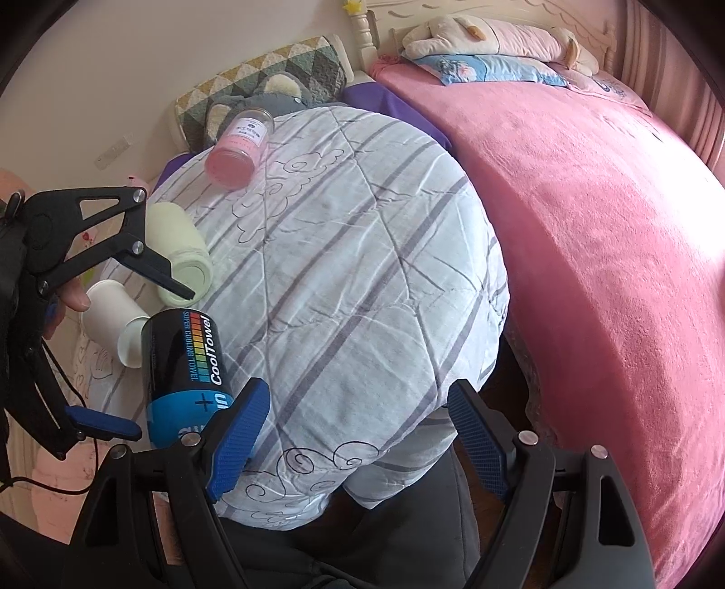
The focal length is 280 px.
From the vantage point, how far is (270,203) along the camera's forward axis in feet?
0.898

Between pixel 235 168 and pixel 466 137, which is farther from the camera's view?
pixel 466 137

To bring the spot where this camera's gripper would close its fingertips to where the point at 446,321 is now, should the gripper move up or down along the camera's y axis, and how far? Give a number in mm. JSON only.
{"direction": "up", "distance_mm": 30}

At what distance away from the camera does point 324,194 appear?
0.259 metres

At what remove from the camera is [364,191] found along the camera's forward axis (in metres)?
0.249

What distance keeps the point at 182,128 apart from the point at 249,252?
3.385 ft

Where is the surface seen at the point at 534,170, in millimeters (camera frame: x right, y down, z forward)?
(357, -283, 426)

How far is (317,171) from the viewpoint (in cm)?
28.3

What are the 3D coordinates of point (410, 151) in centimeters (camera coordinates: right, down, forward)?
(5.8, -17.6, 26.9)

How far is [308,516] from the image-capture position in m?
0.255

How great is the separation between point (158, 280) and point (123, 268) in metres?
0.302

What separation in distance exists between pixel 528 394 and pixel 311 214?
0.667m

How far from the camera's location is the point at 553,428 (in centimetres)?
44.4

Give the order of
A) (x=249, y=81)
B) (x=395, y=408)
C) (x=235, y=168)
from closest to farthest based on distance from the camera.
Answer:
(x=395, y=408) → (x=235, y=168) → (x=249, y=81)

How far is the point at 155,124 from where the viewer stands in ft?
2.696

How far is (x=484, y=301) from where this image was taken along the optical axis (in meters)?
0.202

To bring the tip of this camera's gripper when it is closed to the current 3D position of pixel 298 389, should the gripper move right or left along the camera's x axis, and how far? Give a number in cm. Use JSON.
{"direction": "left", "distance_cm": 3.9}

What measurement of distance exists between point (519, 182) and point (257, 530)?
0.751 m

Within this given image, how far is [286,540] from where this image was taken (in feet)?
1.043

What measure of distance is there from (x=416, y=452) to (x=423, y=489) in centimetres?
9.1

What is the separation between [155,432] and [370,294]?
0.168 metres

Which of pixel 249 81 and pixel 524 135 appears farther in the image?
pixel 249 81

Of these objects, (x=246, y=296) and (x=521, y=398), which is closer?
(x=246, y=296)

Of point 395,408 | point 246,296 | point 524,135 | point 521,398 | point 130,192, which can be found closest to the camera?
point 130,192

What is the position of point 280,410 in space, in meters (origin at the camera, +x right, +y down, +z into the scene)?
(-0.051, 0.066, 0.172)

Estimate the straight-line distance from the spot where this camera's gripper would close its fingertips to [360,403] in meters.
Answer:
0.041

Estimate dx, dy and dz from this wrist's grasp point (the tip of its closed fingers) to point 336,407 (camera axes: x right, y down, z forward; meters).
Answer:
(-0.014, 0.023, 0.036)
